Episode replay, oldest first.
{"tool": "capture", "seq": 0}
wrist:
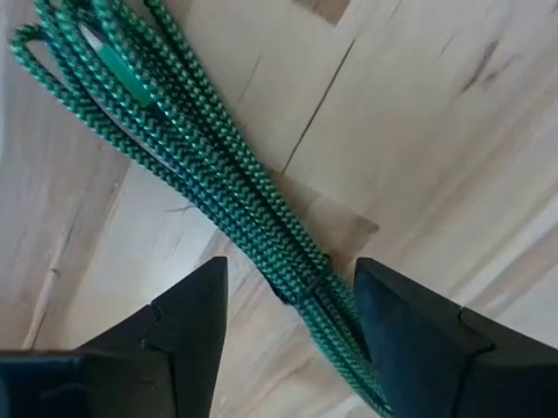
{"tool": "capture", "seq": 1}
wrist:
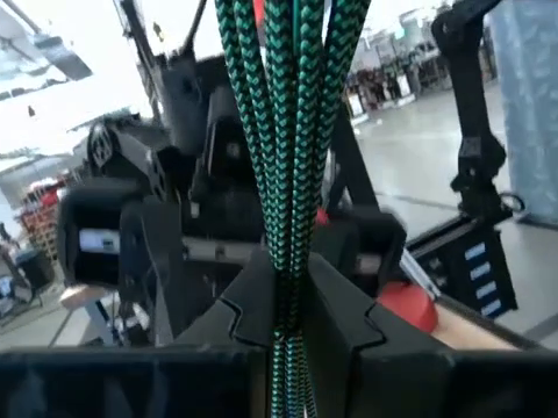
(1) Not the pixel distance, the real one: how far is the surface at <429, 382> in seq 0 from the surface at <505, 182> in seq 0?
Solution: 7.4 centimetres
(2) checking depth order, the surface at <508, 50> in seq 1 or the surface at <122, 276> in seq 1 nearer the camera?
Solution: the surface at <122, 276> in seq 1
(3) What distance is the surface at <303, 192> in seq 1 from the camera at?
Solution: 8.4 centimetres
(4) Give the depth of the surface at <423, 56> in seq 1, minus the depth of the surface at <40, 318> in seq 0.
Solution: 531.1 centimetres
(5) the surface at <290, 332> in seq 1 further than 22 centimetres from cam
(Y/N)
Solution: N
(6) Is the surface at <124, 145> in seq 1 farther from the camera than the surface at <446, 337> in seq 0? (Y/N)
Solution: Y
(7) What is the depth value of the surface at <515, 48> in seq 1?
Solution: 213.6 centimetres
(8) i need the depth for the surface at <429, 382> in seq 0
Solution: 6.7 centimetres
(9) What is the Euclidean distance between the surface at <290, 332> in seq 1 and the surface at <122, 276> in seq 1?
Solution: 13.1 centimetres
